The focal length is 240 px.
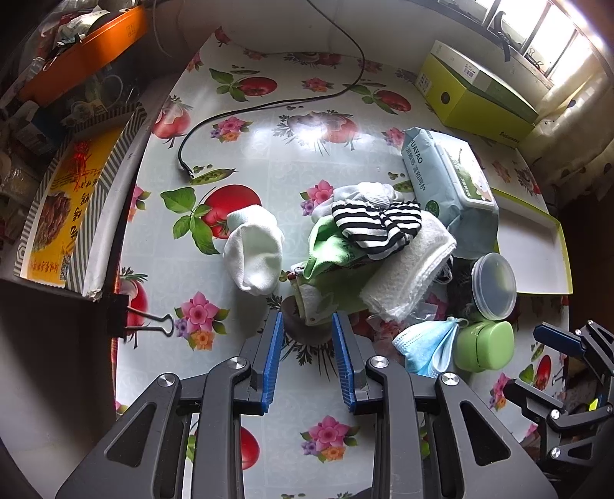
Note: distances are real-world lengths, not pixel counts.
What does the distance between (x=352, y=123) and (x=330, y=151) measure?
76mm

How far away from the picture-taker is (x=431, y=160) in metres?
0.23

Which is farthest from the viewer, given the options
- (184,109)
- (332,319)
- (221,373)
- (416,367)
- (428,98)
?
(428,98)

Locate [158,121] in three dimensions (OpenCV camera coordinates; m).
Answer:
(-0.203, -0.187, 0.238)

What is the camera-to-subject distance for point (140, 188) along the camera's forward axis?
0.23m

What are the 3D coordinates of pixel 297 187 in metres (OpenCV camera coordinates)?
(-0.009, -0.081, 0.262)

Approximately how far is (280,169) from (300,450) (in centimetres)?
31.3

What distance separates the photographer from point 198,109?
0.28 metres

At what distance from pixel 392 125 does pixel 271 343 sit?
0.36m

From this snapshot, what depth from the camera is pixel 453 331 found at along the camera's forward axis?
0.19 m

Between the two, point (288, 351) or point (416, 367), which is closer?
point (416, 367)

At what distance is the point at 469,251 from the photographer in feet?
0.73

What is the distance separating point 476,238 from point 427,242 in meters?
0.10

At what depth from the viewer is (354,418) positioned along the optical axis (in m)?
0.19

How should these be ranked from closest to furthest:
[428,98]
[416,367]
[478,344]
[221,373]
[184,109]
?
[221,373] → [416,367] → [478,344] → [184,109] → [428,98]

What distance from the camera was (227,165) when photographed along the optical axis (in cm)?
26.4

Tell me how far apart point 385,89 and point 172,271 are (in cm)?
47.0

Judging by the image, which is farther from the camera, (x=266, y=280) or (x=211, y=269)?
(x=211, y=269)

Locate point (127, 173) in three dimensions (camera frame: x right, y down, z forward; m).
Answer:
(-0.268, -0.127, 0.265)

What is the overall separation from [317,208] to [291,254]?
0.05m

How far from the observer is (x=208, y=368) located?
19.7 centimetres

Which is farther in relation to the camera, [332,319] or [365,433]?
[365,433]

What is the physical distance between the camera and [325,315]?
0.20m
